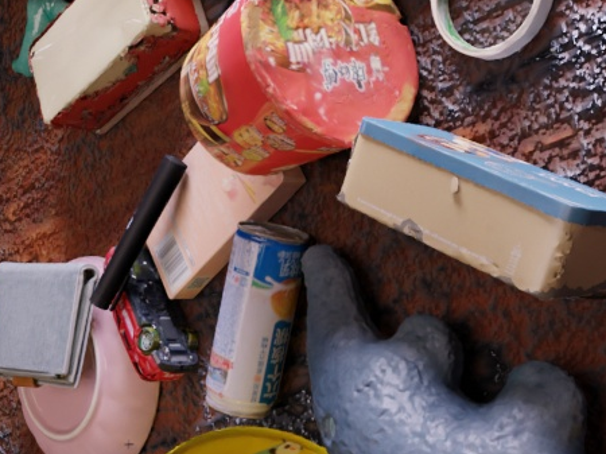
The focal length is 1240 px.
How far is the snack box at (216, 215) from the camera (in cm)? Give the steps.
Edge pixels: (300, 168), (174, 299)
Real size across the line of sight ≈ 13.9 cm
Size in the image = √((300 − 174)² + (299 − 168)²) = 182 px
Depth = focal length × real size ÷ size in the image = 1240 × 13.9 ÷ 182 = 94.7 cm
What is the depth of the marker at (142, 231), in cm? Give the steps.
Edge pixels: (178, 158), (96, 307)
Real size across the line of sight ≈ 13.1 cm
Size in the image = √((178 − 96)² + (307 − 158)²) = 170 px
Depth = focal length × real size ÷ size in the image = 1240 × 13.1 ÷ 170 = 95.6 cm
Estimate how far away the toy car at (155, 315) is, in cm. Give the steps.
Edge pixels: (134, 261), (196, 370)
Real size across the line of sight ≈ 10.0 cm
Size in the image = √((196 − 134)² + (370 − 261)²) = 125 px
Depth = focal length × real size ÷ size in the image = 1240 × 10.0 ÷ 125 = 99.2 cm
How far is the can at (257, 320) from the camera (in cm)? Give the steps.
Edge pixels: (275, 224), (235, 417)
Real size across the line of sight ≈ 14.2 cm
Size in the image = √((275 − 235)² + (417 − 224)²) = 197 px
Depth = focal length × real size ÷ size in the image = 1240 × 14.2 ÷ 197 = 89.4 cm
